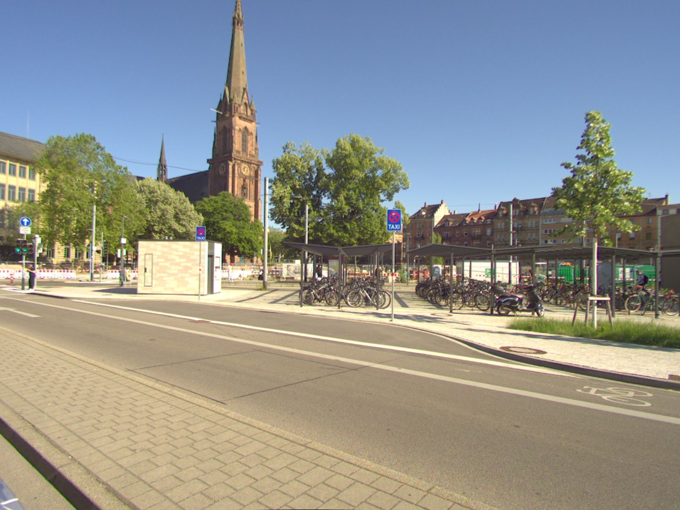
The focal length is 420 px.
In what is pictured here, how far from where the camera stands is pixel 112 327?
33.6 feet

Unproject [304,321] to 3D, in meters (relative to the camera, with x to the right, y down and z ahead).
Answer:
(-1.05, 1.90, 12.51)

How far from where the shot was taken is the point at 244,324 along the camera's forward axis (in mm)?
11564

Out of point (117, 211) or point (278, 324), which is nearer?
point (278, 324)

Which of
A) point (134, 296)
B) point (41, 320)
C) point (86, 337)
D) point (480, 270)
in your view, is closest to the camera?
point (86, 337)

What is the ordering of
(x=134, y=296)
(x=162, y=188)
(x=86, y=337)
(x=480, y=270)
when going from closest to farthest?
(x=86, y=337), (x=134, y=296), (x=480, y=270), (x=162, y=188)

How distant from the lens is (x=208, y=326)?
1114 centimetres

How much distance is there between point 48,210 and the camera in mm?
60449

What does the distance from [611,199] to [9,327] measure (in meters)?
15.3

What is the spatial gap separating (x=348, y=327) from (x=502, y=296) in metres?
7.20

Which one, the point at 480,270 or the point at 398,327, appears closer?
the point at 398,327

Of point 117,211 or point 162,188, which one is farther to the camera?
point 162,188

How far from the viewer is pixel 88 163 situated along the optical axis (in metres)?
60.1

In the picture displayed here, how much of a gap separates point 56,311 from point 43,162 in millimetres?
56988

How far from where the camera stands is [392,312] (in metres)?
16.3

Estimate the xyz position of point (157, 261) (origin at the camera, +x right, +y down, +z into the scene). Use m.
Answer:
(-9.59, 0.35, 21.72)

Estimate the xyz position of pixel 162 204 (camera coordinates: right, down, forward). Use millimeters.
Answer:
(-30457, -8450, 70642)

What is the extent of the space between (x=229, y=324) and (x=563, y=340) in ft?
27.4

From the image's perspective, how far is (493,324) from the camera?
1374 centimetres

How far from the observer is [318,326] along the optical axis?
37.3 feet

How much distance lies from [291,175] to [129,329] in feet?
198

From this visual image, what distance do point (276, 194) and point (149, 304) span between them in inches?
1749

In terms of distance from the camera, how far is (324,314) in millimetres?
14091
